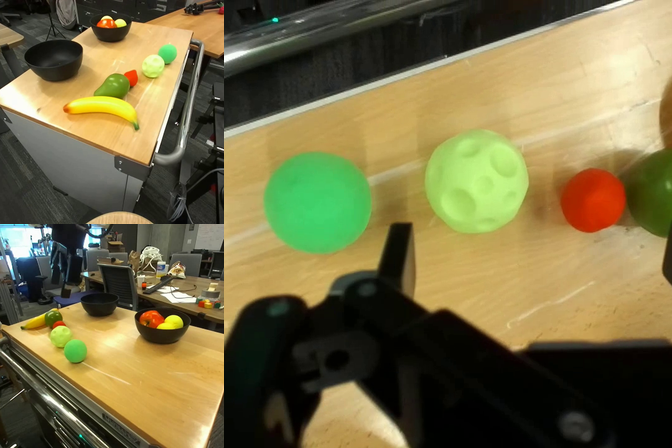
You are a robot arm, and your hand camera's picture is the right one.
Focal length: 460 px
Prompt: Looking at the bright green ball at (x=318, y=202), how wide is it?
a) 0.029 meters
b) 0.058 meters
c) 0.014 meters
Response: b)

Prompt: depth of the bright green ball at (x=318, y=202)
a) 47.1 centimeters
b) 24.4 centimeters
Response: b)

